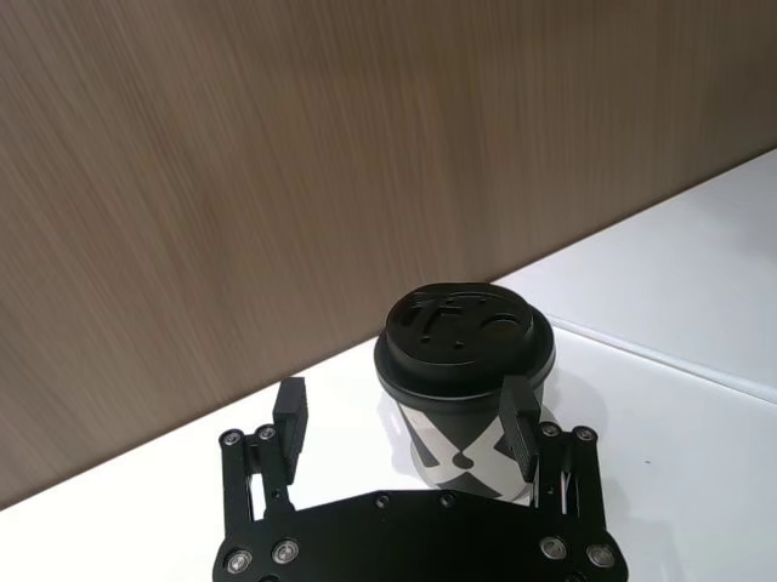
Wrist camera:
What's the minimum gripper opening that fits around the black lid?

Approximately 8.1 cm.

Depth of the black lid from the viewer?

About 21.4 cm.

